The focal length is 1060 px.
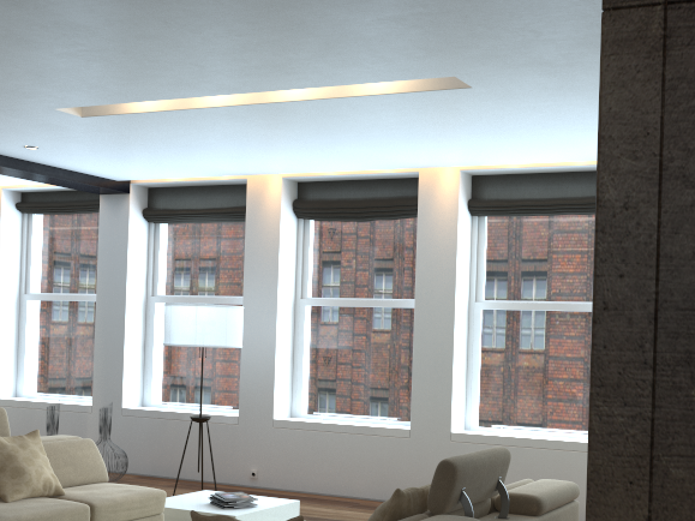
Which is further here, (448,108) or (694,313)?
(448,108)

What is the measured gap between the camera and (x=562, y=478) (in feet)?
28.9

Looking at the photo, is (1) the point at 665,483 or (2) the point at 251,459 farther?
(2) the point at 251,459

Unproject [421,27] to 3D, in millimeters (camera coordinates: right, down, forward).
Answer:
(362, -1126, 5216)

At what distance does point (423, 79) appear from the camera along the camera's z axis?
655cm

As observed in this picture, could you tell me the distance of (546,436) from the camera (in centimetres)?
923

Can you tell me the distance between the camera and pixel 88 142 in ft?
28.9

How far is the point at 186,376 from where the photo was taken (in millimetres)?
11091

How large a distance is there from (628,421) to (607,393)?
6cm

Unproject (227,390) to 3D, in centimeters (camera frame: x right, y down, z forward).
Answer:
(-122, 133, 1084)

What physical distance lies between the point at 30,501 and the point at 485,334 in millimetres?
4433

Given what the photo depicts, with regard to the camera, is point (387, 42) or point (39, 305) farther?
point (39, 305)

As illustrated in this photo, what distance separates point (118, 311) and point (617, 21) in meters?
9.88

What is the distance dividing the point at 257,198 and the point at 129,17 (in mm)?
5204

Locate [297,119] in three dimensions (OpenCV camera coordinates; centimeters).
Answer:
(-35, -98, 755)

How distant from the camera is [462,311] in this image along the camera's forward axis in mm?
9542

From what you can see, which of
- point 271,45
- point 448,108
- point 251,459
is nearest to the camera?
point 271,45

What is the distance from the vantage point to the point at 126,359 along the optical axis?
11111 millimetres

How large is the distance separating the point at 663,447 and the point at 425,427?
789cm

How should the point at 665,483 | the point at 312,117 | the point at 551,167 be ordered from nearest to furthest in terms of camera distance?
1. the point at 665,483
2. the point at 312,117
3. the point at 551,167

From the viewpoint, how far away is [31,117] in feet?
25.8

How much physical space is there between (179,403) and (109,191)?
7.53 ft

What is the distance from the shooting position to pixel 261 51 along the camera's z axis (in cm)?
579
